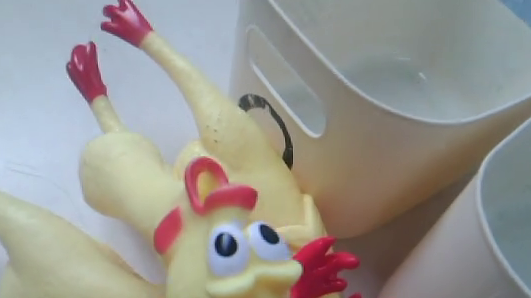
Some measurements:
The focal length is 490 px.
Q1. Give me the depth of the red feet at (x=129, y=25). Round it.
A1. 31 cm

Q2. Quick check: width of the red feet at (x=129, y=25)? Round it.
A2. 2 cm

